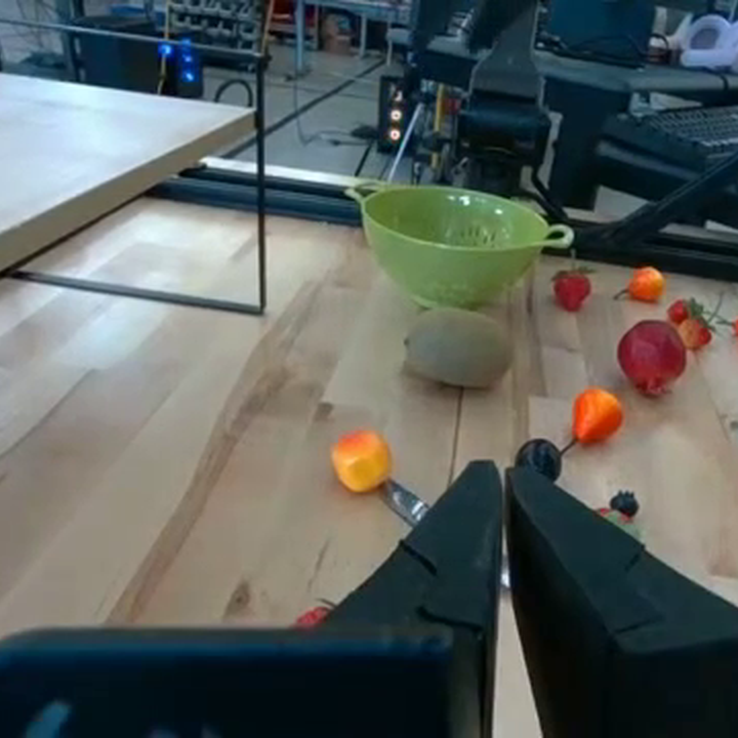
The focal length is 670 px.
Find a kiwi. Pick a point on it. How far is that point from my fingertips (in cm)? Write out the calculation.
Where the fingertips would meet: at (504, 492), depth ~ 11.0 cm
Kiwi: at (458, 341), depth ~ 42.7 cm
Forward = object depth - fingertip depth = 42.7 - 11.0 = 31.7 cm
Right of the fingertips ~ 0.0 cm
Down from the fingertips ~ -4.1 cm
Distance = sqrt(forward**2 + right**2 + down**2) = sqrt(31.7**2 + 0.0**2 + (-4.1)**2) = 32.0 cm
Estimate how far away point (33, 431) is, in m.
0.36
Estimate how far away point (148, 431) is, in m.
0.37
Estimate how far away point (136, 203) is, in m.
0.68
